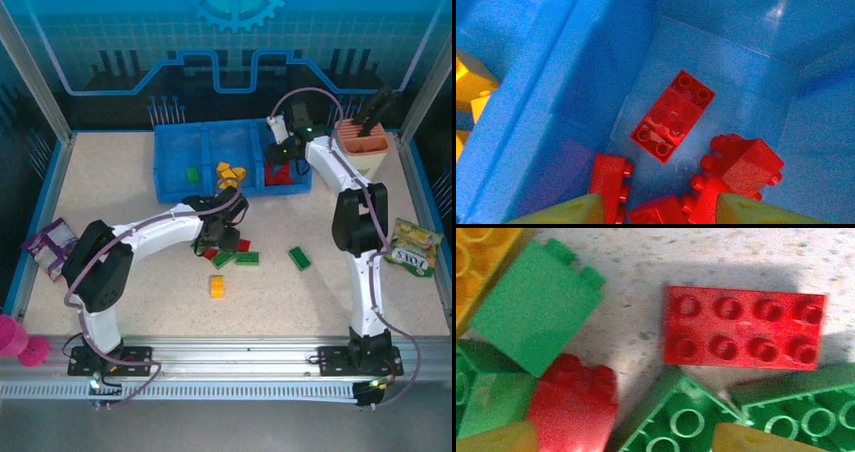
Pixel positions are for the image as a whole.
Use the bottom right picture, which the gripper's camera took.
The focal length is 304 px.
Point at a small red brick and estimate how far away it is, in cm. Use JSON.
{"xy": [575, 418], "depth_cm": 11.3}
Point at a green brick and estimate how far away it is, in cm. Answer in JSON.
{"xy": [663, 445], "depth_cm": 13.1}
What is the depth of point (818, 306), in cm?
11.8
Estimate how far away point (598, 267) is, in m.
0.134
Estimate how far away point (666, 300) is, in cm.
12.5
